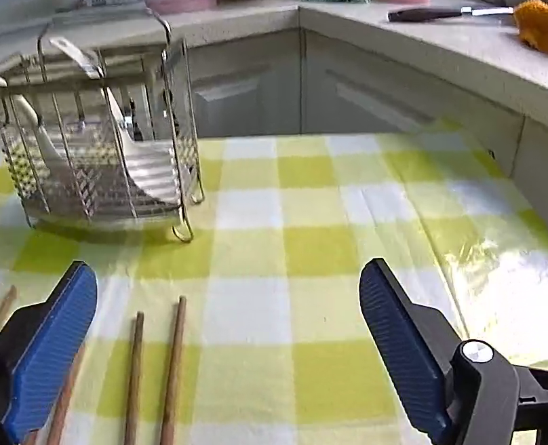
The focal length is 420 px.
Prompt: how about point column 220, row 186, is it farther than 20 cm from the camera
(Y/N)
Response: Y

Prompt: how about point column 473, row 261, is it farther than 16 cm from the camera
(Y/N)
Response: Y

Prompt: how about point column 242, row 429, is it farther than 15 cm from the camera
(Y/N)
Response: Y

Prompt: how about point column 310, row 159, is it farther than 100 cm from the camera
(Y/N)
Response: N

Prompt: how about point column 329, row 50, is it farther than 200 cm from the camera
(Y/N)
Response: N

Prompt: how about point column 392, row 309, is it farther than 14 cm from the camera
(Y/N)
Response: N

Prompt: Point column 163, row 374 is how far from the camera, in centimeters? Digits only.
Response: 23.7

